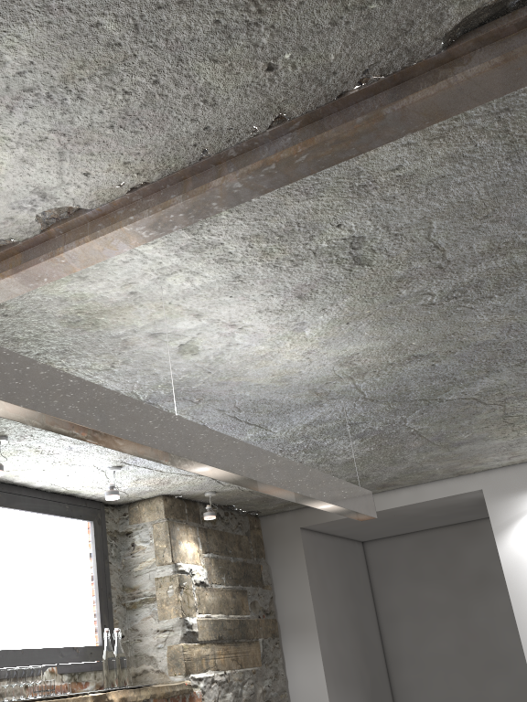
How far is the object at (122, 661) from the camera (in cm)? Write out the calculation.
Opposite edges: (118, 627), (123, 687)
Actual size ≈ 31.5 cm
Apparent size = √((123 − 118)² + (687 − 627)²) = 60 px
Focal length ≈ 810 px
Distance from the camera = focal length × actual size / apparent size = 810 × 31.5 / 60 = 425.2 cm
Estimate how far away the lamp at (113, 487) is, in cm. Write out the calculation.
Opposite edges: (114, 464), (112, 501)
Actual size ≈ 19.3 cm
Apparent size = √((114 − 112)² + (501 − 464)²) = 37 px
Distance from the camera = focal length × actual size / apparent size = 810 × 19.3 / 37 = 422.5 cm
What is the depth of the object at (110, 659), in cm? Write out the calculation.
Opposite edges: (108, 628), (111, 689)
Actual size ≈ 31.4 cm
Apparent size = √((111 − 108)² + (689 − 628)²) = 61 px
Distance from the camera = focal length × actual size / apparent size = 810 × 31.4 / 61 = 417.0 cm
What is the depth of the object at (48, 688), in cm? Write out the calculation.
Opposite edges: (33, 690), (70, 684)
Actual size ≈ 17.6 cm
Apparent size = √((70 − 33)² + (690 − 684)²) = 37 px
Distance from the camera = focal length × actual size / apparent size = 810 × 17.6 / 37 = 385.3 cm
